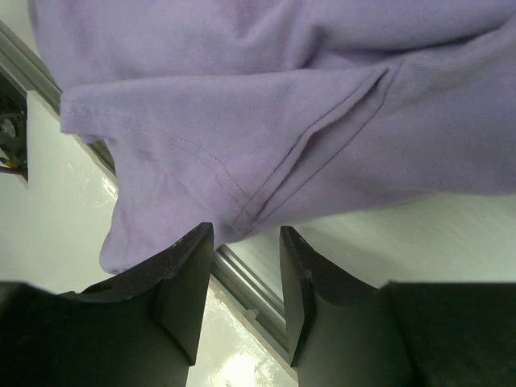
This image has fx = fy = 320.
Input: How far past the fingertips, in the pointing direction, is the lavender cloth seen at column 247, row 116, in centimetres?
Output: 3.3
